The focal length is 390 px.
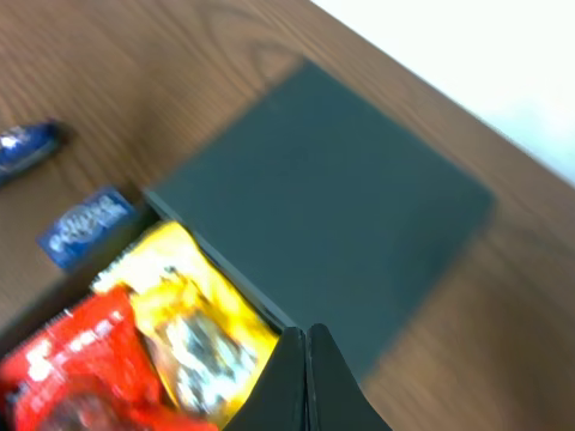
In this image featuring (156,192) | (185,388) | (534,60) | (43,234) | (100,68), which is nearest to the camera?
(185,388)

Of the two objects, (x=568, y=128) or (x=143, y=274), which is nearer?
(x=143, y=274)

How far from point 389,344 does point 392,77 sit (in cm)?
30.5

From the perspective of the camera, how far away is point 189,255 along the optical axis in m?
0.286

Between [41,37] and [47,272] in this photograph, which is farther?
[41,37]

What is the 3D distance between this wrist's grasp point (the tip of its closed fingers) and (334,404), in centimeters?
3.3

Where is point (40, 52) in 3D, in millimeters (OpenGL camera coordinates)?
(-274, 182, -435)

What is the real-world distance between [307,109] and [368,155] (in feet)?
0.208

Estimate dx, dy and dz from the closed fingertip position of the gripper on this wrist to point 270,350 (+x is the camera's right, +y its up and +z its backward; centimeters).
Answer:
(-1.4, -5.8, -17.3)

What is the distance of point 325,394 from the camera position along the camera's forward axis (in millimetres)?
64

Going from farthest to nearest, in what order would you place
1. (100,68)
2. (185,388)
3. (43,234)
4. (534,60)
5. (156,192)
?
(100,68), (534,60), (43,234), (156,192), (185,388)

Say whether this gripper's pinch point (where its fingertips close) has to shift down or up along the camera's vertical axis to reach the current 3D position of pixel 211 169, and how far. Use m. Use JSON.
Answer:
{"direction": "up", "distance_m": 0.069}

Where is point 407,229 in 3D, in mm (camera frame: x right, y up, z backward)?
(88, -10, -282)

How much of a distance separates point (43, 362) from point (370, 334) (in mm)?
222

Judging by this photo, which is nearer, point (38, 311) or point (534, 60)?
point (38, 311)

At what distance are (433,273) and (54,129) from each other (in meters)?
0.366

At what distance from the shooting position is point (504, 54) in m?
0.379

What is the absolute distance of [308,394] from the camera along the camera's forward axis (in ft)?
0.214

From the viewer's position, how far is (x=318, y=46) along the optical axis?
0.446m

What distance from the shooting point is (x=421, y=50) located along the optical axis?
17.19 inches

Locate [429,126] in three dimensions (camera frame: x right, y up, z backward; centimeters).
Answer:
(15.2, 9.6, -41.1)

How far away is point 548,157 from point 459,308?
21.1cm

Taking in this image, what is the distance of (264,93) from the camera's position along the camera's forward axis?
1.063 ft

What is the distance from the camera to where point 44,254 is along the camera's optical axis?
355 mm

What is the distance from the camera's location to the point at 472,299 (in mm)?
346

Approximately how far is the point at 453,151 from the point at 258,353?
0.285m

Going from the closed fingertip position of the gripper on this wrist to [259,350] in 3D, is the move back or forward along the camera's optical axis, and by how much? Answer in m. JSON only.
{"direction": "forward", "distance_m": 0.174}
